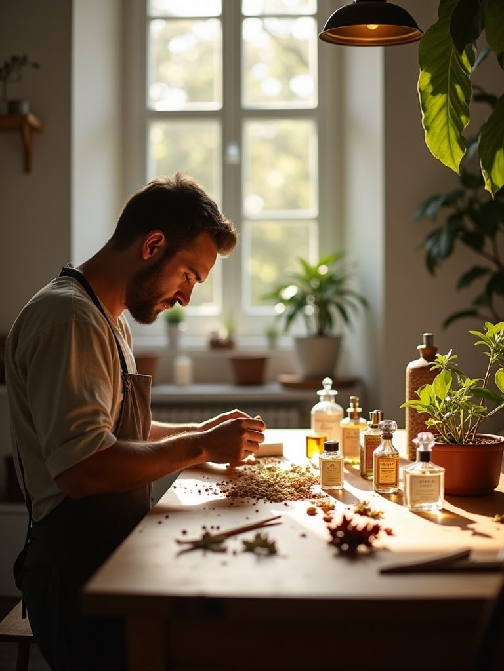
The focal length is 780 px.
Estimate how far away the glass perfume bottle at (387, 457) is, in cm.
181.6
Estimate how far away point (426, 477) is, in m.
1.642
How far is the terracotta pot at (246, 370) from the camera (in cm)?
406.2
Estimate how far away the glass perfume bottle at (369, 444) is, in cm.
198.8
